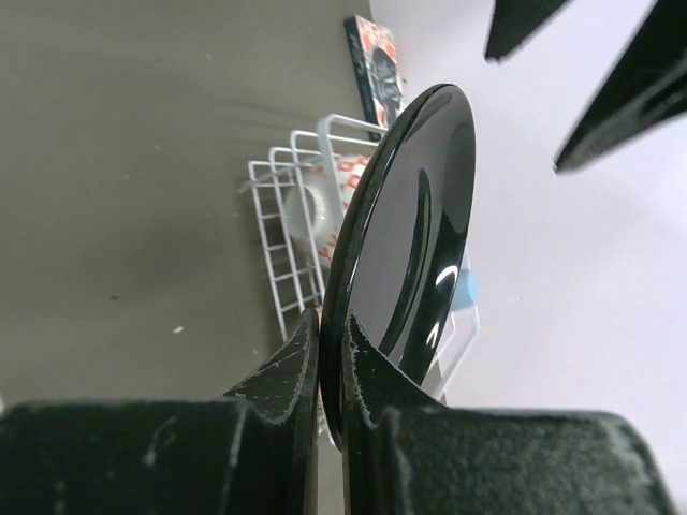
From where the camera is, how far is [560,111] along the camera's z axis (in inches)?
26.74

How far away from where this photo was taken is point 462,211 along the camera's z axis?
231 millimetres

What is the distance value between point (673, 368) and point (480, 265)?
34.7 cm

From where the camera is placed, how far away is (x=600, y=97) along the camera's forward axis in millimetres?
163

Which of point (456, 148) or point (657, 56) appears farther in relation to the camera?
point (456, 148)

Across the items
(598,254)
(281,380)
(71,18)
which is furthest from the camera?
(598,254)

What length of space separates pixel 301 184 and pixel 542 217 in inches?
20.70

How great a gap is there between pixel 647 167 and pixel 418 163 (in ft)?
2.101

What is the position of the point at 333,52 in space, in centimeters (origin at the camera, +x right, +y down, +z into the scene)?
(-1.5, -30.8, 61.5)

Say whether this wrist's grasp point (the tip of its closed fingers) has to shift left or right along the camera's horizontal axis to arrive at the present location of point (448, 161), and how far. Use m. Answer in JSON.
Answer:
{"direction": "right", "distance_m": 0.055}

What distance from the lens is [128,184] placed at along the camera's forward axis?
30.1cm

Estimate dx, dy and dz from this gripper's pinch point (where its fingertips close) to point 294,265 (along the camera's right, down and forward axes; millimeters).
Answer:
(-48, -16, 301)

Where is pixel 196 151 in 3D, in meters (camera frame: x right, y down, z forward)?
(-0.126, -0.094, 0.362)

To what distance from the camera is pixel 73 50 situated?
277mm

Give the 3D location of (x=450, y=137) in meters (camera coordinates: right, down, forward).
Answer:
(0.049, -0.057, 0.192)

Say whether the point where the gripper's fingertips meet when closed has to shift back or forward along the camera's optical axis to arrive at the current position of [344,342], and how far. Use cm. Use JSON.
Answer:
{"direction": "back", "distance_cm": 3.8}

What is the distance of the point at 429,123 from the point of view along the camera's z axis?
16.8 centimetres

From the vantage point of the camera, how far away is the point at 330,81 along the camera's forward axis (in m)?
0.596

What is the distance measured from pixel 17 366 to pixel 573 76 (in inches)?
30.70

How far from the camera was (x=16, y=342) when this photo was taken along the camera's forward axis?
9.03 inches

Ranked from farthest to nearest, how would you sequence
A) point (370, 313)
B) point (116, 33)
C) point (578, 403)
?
point (578, 403), point (116, 33), point (370, 313)

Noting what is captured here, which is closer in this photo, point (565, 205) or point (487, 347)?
point (565, 205)

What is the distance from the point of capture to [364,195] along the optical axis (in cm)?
12.3

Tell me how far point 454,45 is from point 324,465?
79.3cm

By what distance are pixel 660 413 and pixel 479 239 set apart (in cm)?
41.9

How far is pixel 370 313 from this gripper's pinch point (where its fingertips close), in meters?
0.040

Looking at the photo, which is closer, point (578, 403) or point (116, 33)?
point (116, 33)
